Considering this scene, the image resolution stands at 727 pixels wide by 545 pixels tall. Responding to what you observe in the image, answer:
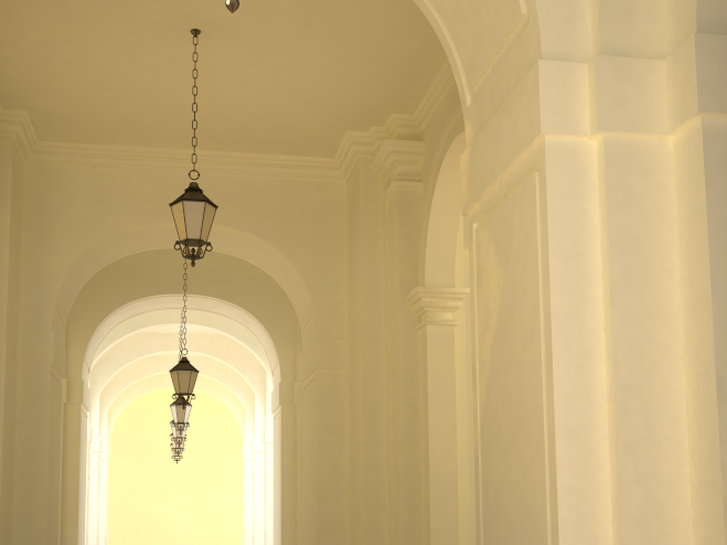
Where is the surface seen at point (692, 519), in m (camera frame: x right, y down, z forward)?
(1.73, 1.29, 4.99)

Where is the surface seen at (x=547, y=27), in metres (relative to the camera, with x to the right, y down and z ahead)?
(1.03, -1.35, 5.64)

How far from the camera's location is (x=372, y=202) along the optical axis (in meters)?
13.2

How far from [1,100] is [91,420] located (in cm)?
1521

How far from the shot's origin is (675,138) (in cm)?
547

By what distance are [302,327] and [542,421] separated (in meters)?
9.78

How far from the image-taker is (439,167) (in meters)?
11.4

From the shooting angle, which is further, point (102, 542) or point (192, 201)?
point (102, 542)

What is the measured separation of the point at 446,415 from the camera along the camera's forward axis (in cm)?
1156

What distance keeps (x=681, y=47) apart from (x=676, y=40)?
6.5 inches

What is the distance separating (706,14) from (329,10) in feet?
17.9

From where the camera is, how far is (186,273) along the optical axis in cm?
1809

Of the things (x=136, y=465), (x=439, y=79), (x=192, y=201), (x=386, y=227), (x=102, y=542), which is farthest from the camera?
(x=136, y=465)

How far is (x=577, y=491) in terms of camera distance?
16.4 ft

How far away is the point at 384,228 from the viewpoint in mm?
13032

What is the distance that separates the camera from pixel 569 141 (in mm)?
5491

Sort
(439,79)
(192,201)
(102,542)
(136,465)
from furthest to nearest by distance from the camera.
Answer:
(136,465), (102,542), (439,79), (192,201)

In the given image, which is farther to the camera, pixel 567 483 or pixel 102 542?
pixel 102 542

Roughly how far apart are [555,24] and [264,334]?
13.5 metres

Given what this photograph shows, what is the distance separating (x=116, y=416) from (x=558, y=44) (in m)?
30.0

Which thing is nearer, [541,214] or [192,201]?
[541,214]

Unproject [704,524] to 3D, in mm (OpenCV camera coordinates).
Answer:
(1753, 1291, 4867)

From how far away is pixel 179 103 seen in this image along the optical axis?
12284 millimetres
